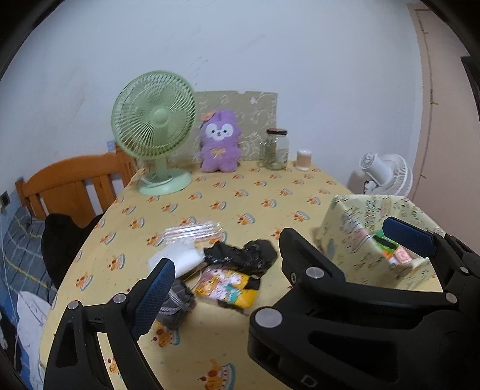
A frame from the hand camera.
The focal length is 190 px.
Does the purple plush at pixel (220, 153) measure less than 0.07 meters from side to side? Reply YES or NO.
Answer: NO
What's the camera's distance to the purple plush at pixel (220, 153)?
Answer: Close to 57.6 centimeters.
